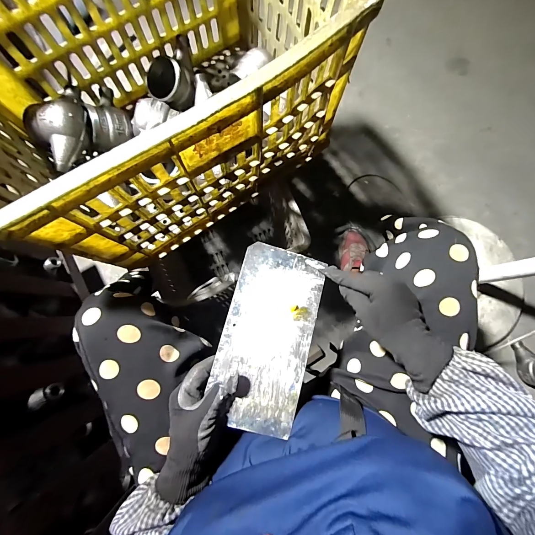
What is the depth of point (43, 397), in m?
0.456
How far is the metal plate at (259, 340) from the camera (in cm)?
37.5
